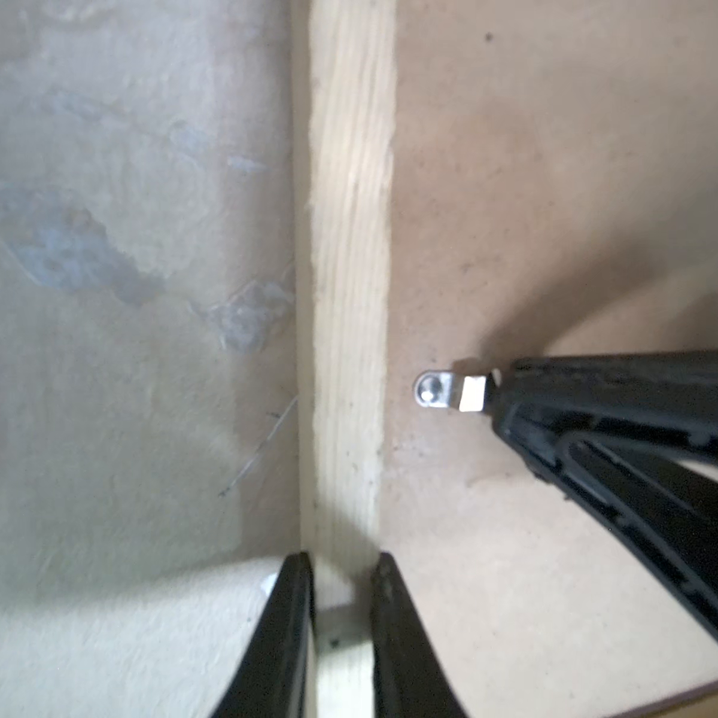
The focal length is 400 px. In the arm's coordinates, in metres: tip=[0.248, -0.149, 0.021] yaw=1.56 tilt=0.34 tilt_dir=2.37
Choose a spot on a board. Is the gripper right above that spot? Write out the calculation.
Board: pixel (626, 156)
Spot straight below the gripper: (335, 579)
Error right in the picture ≈ 0.071 m
Error up in the picture ≈ 0.091 m
Picture right, in the arm's axes = (cos(yaw), sin(yaw)) = (cos(1.56), sin(1.56)) = (0.011, 1.000)
Picture up, in the arm's axes = (-sin(yaw), cos(yaw)) = (-1.000, 0.011)
Move = error right × picture right + error up × picture up = 0.071 × (0.011, 1.000) + 0.091 × (-1.000, 0.011) = (-0.090, 0.072) m
Goal = tip + move = (0.248, -0.149) + (-0.090, 0.072) = (0.158, -0.077) m
Length of the move = √((-0.090)² + 0.072²) = 0.115 m
Lined up (within 0.02 m)? 0.115 ≥ 0.02, so no
